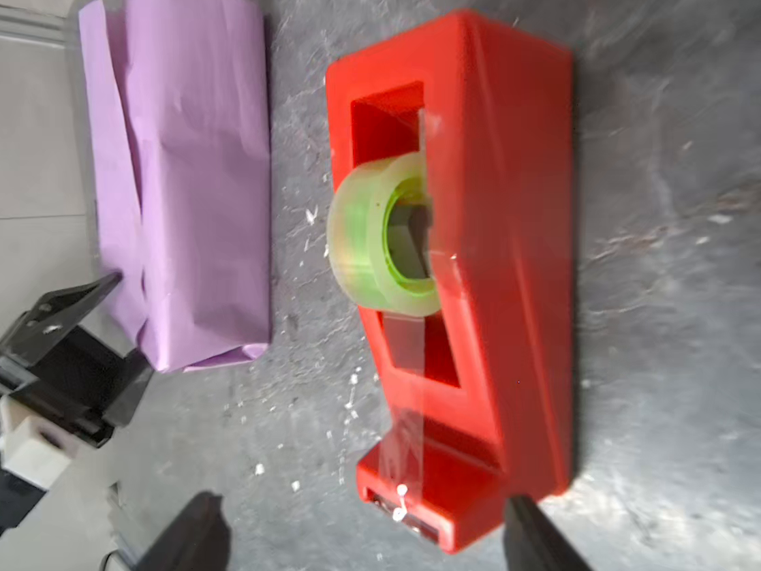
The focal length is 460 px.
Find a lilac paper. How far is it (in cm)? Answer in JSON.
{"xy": [174, 52], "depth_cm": 25.3}
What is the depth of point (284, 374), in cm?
32.4
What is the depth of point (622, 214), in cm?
15.3
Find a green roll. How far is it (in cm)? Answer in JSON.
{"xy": [379, 217], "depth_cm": 12.7}
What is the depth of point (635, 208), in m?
0.151
